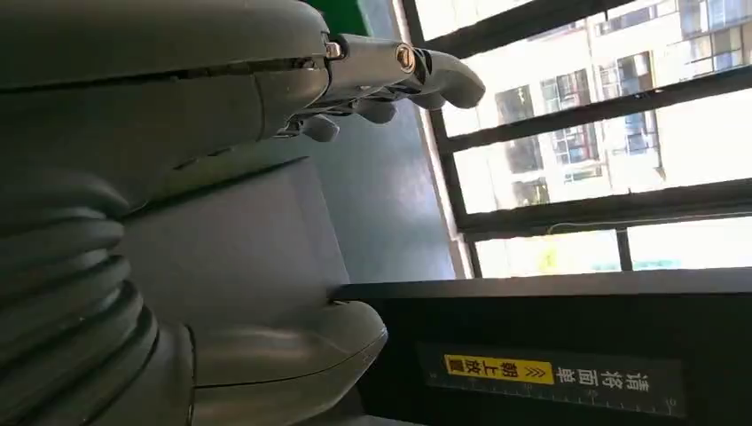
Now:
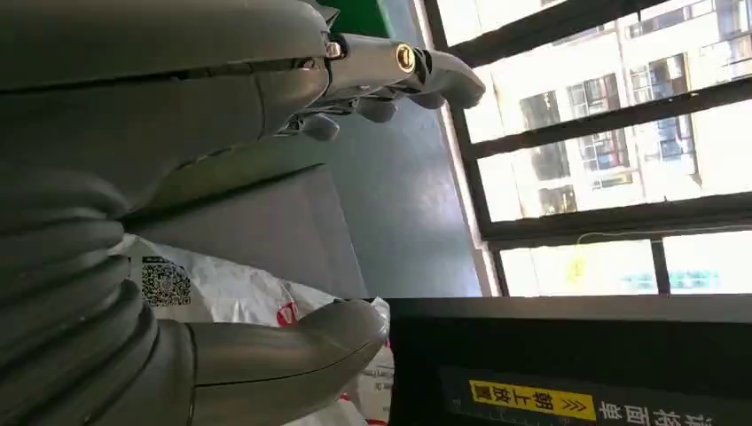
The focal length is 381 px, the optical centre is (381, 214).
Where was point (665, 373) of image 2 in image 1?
[611, 339]
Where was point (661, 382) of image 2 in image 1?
[607, 348]
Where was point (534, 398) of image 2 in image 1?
[501, 367]
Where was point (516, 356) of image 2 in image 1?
[486, 331]
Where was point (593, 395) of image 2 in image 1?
[552, 362]
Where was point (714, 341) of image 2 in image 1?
[649, 310]
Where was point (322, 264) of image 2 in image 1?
[307, 252]
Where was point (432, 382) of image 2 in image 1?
[410, 359]
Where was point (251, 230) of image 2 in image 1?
[241, 220]
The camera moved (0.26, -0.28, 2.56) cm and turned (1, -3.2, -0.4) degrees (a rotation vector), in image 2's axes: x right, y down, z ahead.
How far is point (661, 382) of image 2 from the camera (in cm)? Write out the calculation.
Same point in image 1: (607, 348)
Lens distortion: small
Corrected for the turn = (607, 348) rotated by (-1, 3.2, 0.4) degrees = (637, 362)
Parallax in x = 637 - 661 = -24 px
Pixels from centre = 637 - 381 = 256 px
Depth = (focal length · move right - pixels from centre · move ahead) / parallax = (381 · 0.26 - 256 · 2.56) / (-24) = (99.06 - 655.36) / (-24) = -556.3 / (-24) = 23.2 cm
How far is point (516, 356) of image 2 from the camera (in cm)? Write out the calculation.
Same point in image 1: (486, 331)
Lens distortion: small
Corrected for the turn = (486, 331) rotated by (-1, 3.2, 0.4) degrees = (509, 341)
Parallax in y = 341 - 356 = -15 px
Pixels from centre = 341 - 214 = 127 px
Depth = (focal length · move down - pixels from centre · move ahead) / parallax = (381 · (-0.28) - 127 · 2.56) / (-15) = (-106.68 - 325.12) / (-15) = -431.8 / (-15) = 28.8 cm
